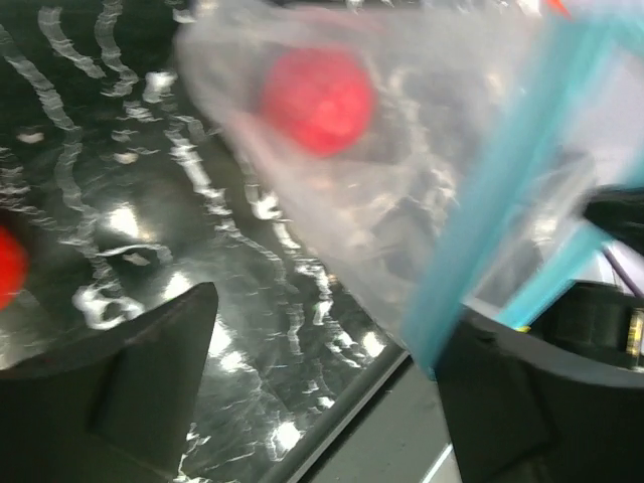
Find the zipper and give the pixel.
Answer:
(503, 191)

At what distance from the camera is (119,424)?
0.080 meters

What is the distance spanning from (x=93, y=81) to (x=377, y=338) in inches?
11.86

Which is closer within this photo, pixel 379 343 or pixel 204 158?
pixel 204 158

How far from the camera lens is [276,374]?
314mm

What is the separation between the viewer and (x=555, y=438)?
2.59 inches

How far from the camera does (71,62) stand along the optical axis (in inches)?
8.89

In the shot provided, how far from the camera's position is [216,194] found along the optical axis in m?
0.278

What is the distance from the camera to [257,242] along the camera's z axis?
0.978ft

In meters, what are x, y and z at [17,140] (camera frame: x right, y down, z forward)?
(-0.169, -0.058, 0.214)

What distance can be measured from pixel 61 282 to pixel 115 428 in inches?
7.45

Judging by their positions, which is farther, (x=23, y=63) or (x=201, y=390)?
(x=201, y=390)

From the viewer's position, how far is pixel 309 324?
32.8cm

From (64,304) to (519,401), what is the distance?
0.246 m

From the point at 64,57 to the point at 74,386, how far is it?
9.18 inches

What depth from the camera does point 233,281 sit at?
0.949 feet

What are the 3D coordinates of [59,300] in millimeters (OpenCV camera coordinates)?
(-156, 33, 229)
